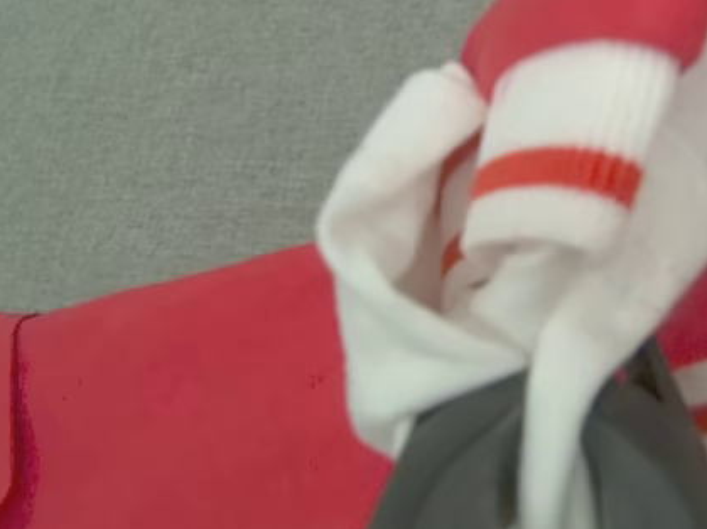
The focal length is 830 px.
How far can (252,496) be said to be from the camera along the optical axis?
237 mm

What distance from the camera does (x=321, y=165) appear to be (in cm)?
25.8

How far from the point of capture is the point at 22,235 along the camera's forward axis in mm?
316

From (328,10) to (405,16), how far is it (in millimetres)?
29

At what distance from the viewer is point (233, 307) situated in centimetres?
25.1

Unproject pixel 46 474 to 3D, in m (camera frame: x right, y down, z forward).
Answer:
(-0.088, 0.062, 0.271)

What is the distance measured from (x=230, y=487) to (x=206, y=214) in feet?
0.279

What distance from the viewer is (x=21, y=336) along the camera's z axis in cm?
28.7

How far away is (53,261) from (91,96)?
0.199 ft

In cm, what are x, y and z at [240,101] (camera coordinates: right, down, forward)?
(-3.5, -5.3, 28.1)

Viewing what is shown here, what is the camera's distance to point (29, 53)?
34.4cm

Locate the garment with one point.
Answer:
(523, 282)

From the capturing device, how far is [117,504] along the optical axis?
256 mm

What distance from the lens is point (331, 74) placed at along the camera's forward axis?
265 mm
